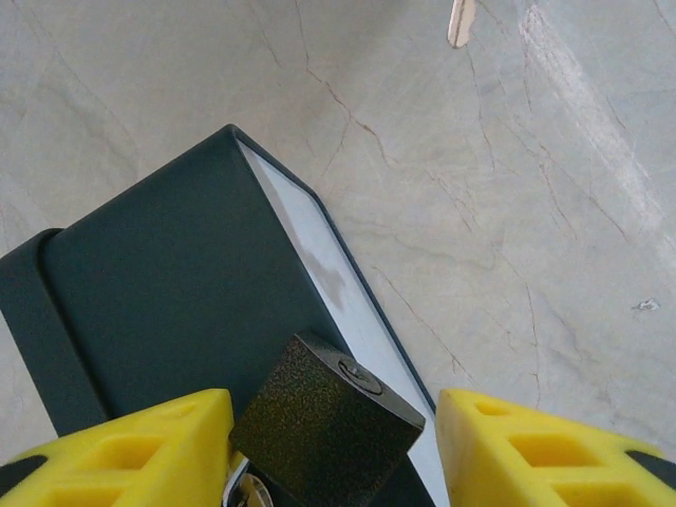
how much left or right till im lined up with the padlock located at column 318, row 428
[mm] Digits only. Count left as positive.
=> 3
What is the depth value of the padlock located at column 318, row 428 (mm)? Digits only.
=> 77
